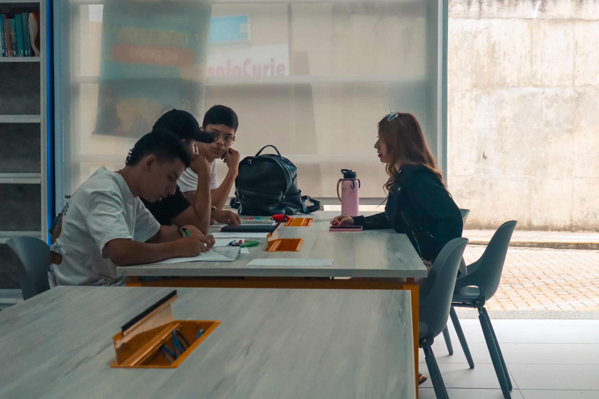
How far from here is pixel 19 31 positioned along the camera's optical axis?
11.3 ft

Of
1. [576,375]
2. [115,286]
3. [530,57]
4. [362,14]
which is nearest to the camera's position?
[115,286]

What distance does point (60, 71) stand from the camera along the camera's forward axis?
3658 mm

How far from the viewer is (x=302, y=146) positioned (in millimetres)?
3609

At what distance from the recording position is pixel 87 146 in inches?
147

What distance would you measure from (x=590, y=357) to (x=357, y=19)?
2.44 metres

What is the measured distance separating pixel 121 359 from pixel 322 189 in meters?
2.90

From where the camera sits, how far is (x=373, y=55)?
139 inches

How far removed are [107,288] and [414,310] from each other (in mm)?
873

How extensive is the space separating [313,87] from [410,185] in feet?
5.27

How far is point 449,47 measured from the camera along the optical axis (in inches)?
277

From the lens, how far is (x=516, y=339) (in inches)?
116

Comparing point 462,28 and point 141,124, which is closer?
point 141,124

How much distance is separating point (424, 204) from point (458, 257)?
50 centimetres

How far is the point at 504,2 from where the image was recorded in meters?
7.14

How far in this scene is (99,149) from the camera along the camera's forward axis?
12.2ft

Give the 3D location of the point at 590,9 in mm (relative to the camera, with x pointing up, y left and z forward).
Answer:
(2529, -3878, 7012)

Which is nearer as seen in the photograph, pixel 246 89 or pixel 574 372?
pixel 574 372

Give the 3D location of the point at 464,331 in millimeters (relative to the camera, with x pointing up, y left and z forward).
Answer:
(-788, -985, 3141)

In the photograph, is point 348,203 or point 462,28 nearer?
point 348,203

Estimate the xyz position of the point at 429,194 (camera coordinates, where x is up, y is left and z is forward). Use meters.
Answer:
(0.02, -0.53, 2.16)

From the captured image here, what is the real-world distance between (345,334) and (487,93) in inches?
274

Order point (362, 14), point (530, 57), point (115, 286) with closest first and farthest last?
point (115, 286), point (362, 14), point (530, 57)
